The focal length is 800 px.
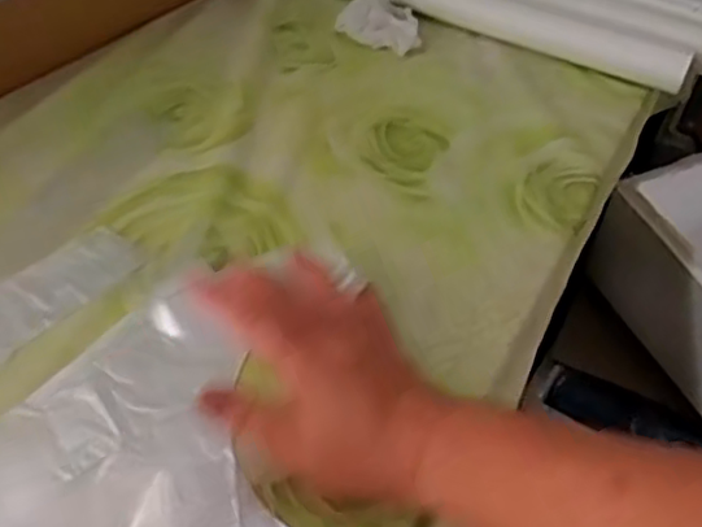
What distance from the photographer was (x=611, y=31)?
668 millimetres

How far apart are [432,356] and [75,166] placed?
30.7 centimetres

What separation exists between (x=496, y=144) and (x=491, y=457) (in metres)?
0.310

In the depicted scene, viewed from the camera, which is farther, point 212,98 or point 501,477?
point 212,98

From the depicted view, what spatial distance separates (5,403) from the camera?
469 mm

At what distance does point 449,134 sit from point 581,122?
10.8 centimetres

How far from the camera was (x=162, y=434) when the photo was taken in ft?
1.505

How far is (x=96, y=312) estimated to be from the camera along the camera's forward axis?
1.687ft

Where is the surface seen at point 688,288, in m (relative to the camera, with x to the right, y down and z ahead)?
(0.338, 0.025, 0.793)

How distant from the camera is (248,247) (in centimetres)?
55.2

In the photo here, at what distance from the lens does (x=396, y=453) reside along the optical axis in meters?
0.386

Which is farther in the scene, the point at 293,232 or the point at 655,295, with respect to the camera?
the point at 655,295

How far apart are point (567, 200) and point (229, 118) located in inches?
10.58

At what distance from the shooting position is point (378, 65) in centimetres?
68.7

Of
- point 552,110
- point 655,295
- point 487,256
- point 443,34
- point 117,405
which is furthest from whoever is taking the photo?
point 655,295

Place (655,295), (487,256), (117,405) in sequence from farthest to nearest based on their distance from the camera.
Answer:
(655,295) > (487,256) > (117,405)

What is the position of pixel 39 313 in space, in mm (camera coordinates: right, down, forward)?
(-200, 32, 516)

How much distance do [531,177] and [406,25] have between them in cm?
19.3

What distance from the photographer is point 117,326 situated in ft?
1.662

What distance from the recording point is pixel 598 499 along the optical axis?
331 millimetres

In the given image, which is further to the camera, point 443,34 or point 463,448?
point 443,34

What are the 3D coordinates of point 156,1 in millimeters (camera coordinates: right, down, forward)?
(-176, -237, 723)

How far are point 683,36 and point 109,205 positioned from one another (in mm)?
473
